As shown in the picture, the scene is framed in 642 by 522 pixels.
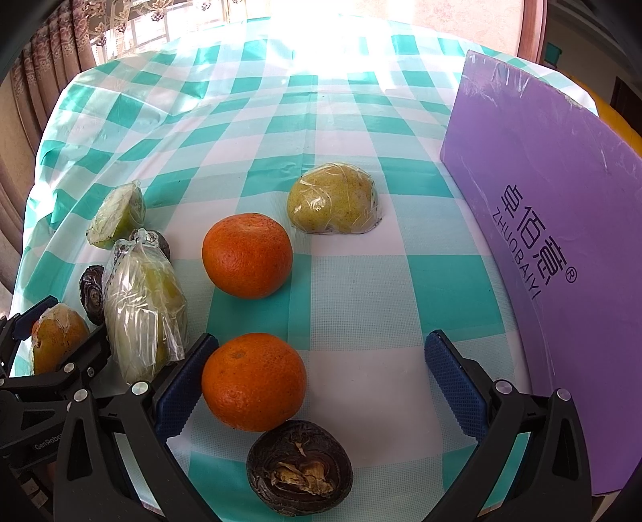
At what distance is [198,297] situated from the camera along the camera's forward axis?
128 mm

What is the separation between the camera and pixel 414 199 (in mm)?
173

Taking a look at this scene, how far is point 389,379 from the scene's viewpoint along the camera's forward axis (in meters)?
0.10

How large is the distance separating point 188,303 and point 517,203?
7.66 inches

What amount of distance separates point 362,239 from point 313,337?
0.07 metres

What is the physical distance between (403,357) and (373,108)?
1.049 ft

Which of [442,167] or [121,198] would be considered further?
[442,167]

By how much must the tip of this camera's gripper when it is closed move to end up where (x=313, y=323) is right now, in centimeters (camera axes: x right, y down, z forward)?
(-0.5, -0.9, -0.9)

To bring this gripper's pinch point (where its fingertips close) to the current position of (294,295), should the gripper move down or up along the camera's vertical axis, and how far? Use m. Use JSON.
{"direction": "up", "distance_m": 0.021}

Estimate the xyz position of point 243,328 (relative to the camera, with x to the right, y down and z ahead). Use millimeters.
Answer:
(-40, 31, 118)

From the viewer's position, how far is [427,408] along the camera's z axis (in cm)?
9.3

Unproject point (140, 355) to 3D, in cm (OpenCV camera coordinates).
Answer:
(-7.1, 3.5, 7.3)

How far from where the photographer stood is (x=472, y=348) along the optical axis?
0.357 ft

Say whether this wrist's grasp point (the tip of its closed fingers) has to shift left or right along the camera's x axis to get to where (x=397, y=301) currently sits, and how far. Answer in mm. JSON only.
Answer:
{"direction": "right", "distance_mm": 38}

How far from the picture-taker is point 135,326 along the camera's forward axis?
7.5 cm

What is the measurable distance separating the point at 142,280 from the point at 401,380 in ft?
0.40

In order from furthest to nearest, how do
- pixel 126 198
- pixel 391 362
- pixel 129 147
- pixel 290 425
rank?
pixel 129 147 > pixel 126 198 > pixel 391 362 > pixel 290 425

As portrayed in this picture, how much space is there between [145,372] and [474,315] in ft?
0.54

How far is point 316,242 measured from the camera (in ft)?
0.49

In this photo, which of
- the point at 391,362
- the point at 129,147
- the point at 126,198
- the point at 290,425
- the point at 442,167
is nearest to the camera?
the point at 290,425

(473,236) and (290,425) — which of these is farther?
(473,236)

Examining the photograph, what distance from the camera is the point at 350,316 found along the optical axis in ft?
0.40

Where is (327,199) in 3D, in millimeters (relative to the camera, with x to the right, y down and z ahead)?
(3, -39, 140)

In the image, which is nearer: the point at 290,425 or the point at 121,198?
the point at 290,425

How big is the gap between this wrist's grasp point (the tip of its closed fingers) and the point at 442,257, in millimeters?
86

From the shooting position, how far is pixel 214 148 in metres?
0.23

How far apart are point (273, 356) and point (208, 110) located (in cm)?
41.1
